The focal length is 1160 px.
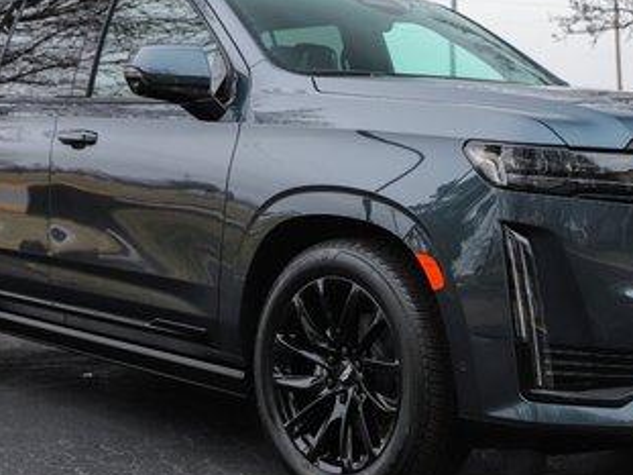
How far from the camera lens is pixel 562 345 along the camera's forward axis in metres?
3.21

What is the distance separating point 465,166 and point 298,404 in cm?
105

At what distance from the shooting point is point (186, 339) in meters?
4.21

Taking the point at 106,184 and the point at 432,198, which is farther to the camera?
the point at 106,184

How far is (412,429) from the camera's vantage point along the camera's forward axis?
11.1ft

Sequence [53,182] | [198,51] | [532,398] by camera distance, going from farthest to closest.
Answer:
[53,182] > [198,51] > [532,398]

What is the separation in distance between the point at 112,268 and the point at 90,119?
61 cm

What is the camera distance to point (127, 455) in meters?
4.34

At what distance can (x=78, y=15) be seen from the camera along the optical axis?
16.4 feet

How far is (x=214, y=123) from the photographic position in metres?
4.12

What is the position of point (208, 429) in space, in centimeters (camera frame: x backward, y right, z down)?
(-479, -44, 78)

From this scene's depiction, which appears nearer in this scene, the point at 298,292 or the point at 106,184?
the point at 298,292

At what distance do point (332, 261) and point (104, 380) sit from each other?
256cm

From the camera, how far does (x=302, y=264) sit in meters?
3.75

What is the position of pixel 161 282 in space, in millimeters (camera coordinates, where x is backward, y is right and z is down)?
(-4256, -561, 162)

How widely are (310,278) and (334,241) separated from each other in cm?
14

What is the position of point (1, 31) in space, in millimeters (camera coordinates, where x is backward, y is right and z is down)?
(-5538, -1488, -971)

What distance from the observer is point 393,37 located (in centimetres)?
463

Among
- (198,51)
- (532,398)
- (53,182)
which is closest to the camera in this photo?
(532,398)

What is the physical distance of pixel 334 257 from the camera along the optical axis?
3.64 meters

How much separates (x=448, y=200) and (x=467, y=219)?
0.08 meters

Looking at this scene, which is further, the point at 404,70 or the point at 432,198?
the point at 404,70

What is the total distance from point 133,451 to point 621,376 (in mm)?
1984
